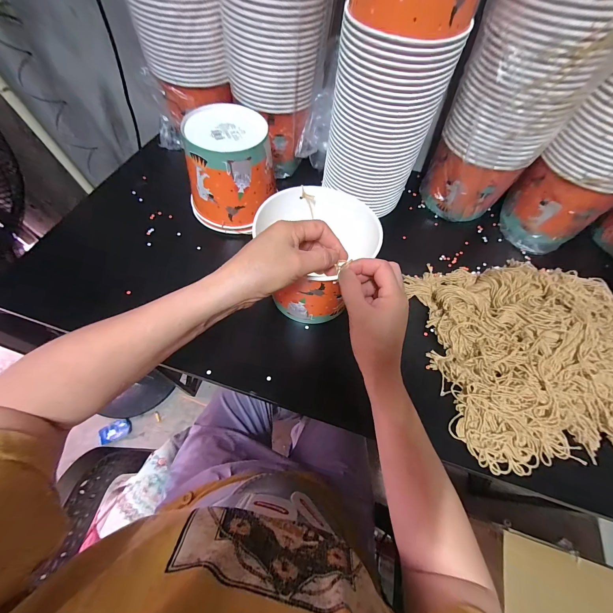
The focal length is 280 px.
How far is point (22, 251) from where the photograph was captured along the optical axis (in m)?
0.626

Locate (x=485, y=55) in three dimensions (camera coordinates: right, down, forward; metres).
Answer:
(0.248, -0.349, 0.383)

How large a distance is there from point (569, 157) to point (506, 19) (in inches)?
8.92

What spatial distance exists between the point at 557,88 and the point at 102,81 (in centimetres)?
98.5

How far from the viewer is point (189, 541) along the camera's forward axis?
0.210 m

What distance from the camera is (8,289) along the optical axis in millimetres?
634

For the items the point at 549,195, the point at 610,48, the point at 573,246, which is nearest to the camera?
the point at 610,48

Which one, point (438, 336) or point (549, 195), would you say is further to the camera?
point (549, 195)

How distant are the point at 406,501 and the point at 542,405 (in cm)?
22.3

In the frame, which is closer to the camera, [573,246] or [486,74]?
[486,74]

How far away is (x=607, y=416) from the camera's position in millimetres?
353

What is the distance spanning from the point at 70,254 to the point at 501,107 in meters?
0.973

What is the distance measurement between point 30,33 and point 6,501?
1.026 meters

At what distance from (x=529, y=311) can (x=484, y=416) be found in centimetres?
16.4

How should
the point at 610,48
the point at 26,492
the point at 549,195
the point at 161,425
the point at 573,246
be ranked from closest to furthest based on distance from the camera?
the point at 26,492 → the point at 610,48 → the point at 549,195 → the point at 573,246 → the point at 161,425

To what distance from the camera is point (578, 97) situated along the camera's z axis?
1.219 ft

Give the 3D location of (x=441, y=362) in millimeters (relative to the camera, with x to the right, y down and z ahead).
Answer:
(196, 81, 398)

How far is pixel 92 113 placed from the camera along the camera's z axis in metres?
0.831

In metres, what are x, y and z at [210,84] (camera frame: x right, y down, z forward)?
(-0.172, -0.397, 0.494)

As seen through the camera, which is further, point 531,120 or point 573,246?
point 573,246

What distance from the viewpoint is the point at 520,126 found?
0.385 m

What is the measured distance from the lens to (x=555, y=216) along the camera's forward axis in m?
0.493

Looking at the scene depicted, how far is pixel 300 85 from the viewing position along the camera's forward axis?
1.556 ft
